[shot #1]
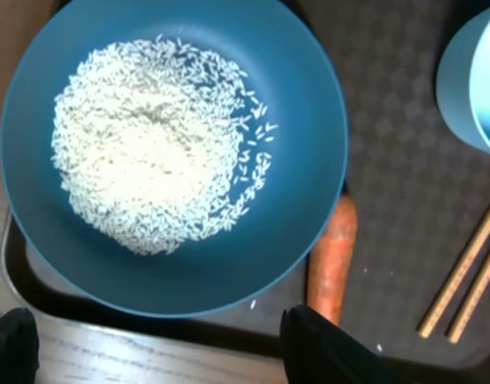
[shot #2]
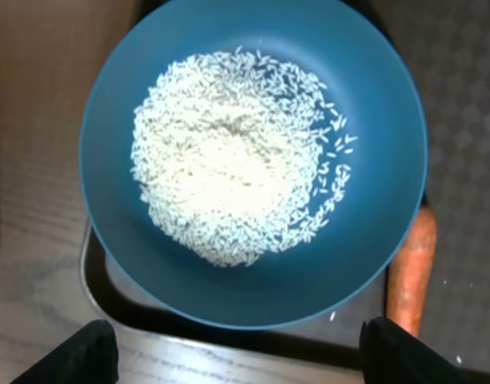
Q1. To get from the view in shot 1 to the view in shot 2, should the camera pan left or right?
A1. Left

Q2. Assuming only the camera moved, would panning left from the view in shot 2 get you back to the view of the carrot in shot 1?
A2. No

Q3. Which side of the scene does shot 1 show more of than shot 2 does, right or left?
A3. Right

